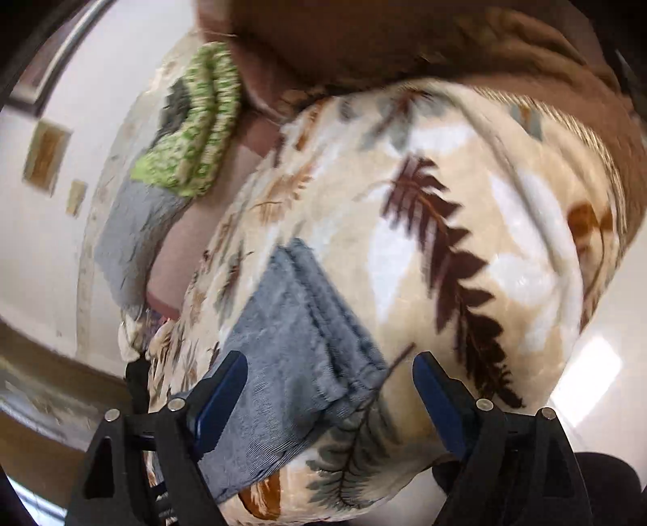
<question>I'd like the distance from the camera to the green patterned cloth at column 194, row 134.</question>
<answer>486 millimetres.</answer>
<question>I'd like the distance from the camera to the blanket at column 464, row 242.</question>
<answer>126 millimetres.</answer>
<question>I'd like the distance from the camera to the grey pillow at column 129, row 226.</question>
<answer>646 millimetres.</answer>
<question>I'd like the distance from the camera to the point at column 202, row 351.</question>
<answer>435 millimetres.</answer>
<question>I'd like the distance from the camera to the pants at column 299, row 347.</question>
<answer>190 millimetres.</answer>
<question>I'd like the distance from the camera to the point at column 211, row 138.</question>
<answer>532 millimetres.</answer>
